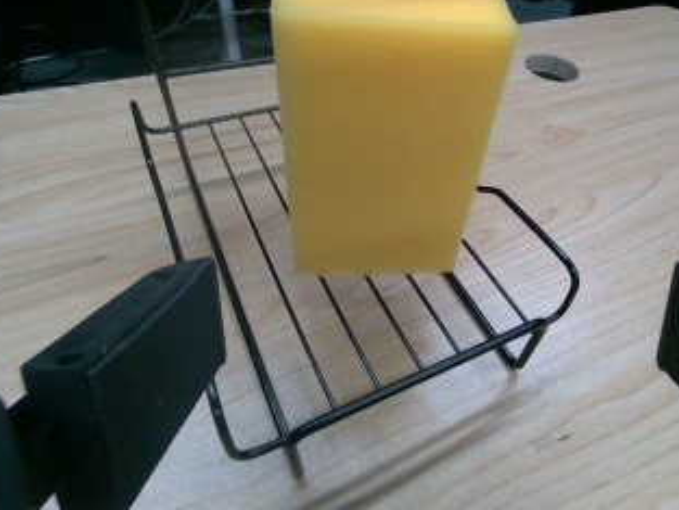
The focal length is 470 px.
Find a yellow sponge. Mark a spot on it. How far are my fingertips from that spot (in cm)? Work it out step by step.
Where the fingertips would meet: pixel (433, 281), depth ≈ 11.4 cm
Yellow sponge: pixel (393, 55), depth ≈ 13.2 cm
Ahead = object depth - fingertip depth = 13.2 - 11.4 = 1.8 cm
Right of the fingertips ≈ -0.9 cm
Down from the fingertips ≈ -6.2 cm
Distance = sqrt(ahead^2 + right^2 + down^2) = sqrt(1.8^2 + (-0.9)^2 + (-6.2)^2) = 6.5 cm
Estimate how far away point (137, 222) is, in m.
0.258
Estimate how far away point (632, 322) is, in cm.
24.5
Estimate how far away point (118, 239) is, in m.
0.249
